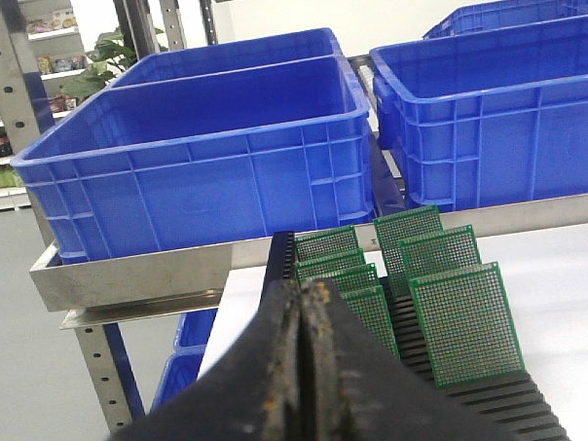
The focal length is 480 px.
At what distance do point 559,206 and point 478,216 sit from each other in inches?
3.77

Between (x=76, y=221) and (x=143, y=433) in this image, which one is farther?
(x=76, y=221)

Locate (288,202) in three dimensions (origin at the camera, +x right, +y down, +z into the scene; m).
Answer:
(-0.007, -0.023, 0.587)

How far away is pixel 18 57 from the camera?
25.95 inches

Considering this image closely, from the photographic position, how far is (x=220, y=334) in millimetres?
482

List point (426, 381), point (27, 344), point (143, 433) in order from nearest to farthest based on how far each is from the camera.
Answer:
point (143, 433), point (426, 381), point (27, 344)

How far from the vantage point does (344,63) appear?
743 millimetres

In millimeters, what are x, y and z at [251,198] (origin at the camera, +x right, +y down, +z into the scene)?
(-52, -27, 583)

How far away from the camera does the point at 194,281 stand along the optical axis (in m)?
0.631

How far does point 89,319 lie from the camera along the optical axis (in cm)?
66.5

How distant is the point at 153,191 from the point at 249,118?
0.315m

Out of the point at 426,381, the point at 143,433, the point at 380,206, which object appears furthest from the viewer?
the point at 380,206

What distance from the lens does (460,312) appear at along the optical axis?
1.076ft

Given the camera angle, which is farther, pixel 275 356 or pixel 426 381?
pixel 426 381

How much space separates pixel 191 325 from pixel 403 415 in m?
1.071

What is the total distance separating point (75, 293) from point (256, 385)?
63.3cm

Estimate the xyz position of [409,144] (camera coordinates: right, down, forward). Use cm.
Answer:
(14.1, -9.3, 58.1)

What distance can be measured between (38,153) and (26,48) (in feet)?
0.624

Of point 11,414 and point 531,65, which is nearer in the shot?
point 531,65

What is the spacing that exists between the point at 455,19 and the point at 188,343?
1.473 metres

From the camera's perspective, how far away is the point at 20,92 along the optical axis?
2.206ft

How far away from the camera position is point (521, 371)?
32.6 centimetres

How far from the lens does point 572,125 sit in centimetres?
53.8
